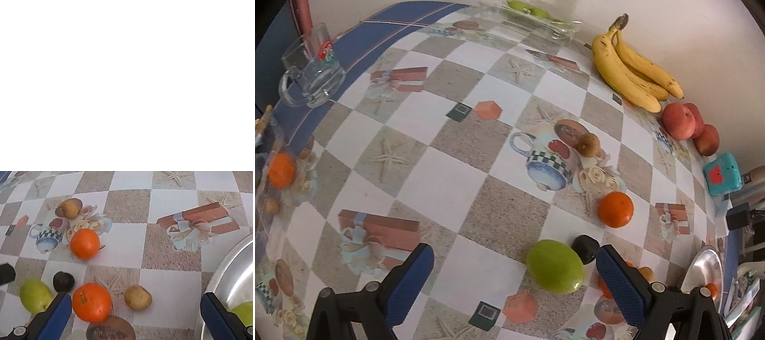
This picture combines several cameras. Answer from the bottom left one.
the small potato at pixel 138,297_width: 0.027 m
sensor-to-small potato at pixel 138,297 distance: 0.159 m
